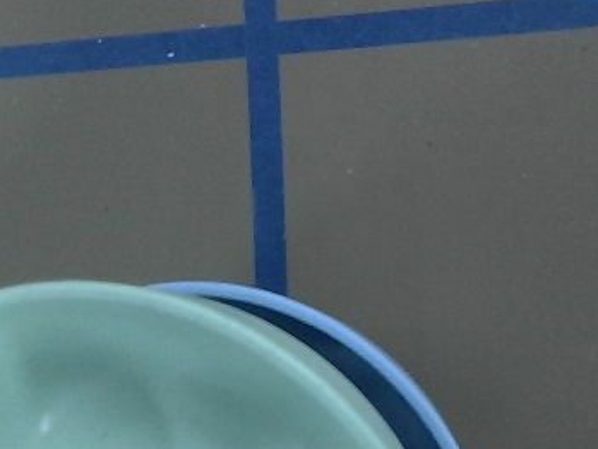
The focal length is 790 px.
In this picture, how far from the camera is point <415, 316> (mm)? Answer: Around 226 mm
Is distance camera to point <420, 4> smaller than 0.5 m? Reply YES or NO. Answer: YES
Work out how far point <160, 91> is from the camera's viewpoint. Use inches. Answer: Around 9.7 in
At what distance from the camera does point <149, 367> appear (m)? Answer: Around 0.193 m
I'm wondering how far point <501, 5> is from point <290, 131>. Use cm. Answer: Around 7.1 cm
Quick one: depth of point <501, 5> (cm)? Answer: Around 21.7 cm
